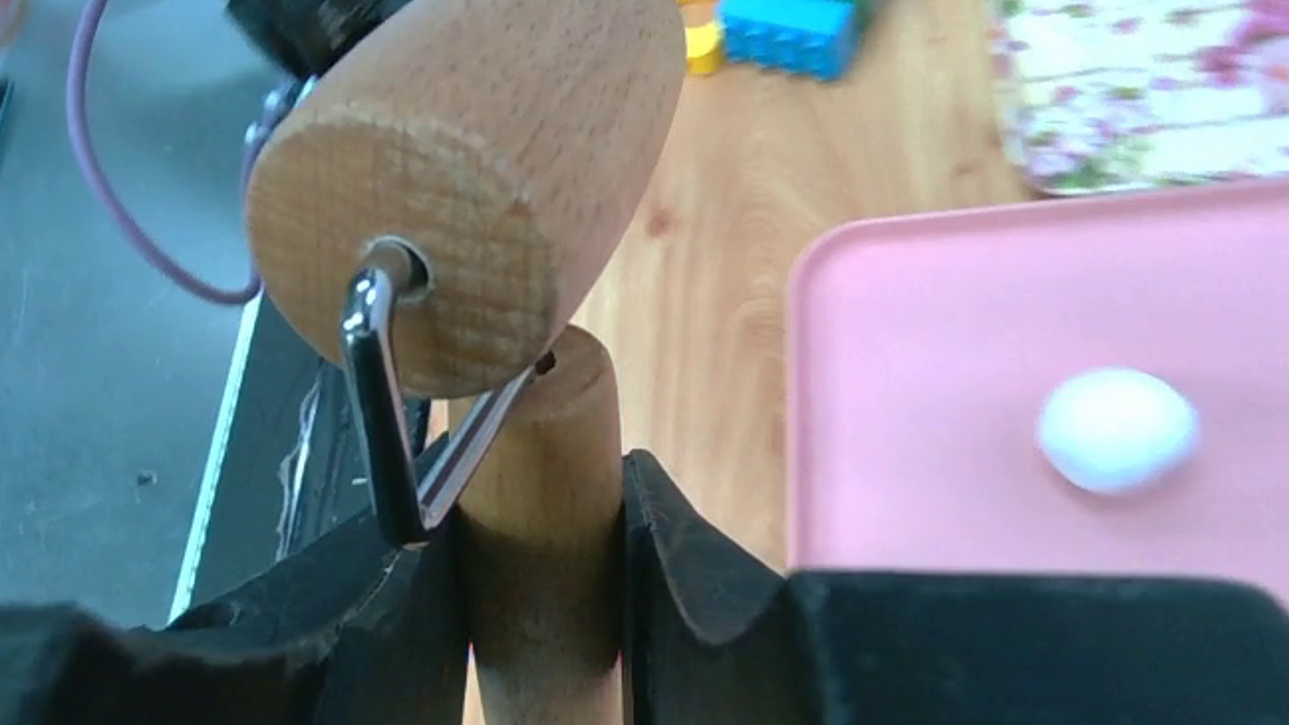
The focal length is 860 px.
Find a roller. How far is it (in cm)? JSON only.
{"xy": [475, 163], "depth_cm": 6.5}
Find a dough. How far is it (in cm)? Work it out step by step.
Position in the image: (1115, 428)
Endpoints: (1057, 470), (1171, 388)
Span in pixels = sqrt((1171 - 1057)^2 + (470 - 388)^2) = 140 px
True span ≈ 4.5 cm
Depth = focal length * true span / span in pixels = 860 * 4.5 / 140 = 27.6 cm
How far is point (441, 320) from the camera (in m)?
0.07
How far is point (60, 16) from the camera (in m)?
0.71
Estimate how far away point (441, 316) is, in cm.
7.4
